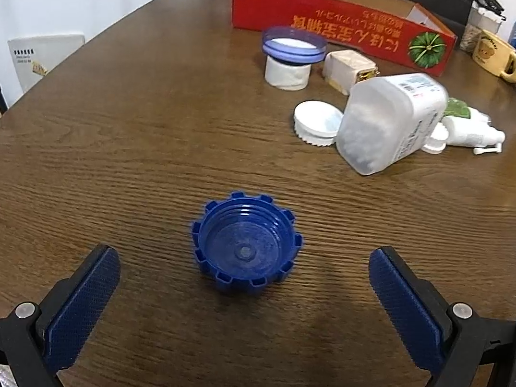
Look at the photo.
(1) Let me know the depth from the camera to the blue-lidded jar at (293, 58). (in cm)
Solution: Looks like 26.0 cm.
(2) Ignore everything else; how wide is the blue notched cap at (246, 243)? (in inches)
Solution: I'd put it at 2.0 in.
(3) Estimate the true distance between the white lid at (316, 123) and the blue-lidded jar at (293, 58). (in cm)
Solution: I'd say 8.0 cm.
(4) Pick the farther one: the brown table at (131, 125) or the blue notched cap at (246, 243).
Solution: My answer is the brown table.
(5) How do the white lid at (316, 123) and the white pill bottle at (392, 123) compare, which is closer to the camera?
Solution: The white pill bottle is closest.
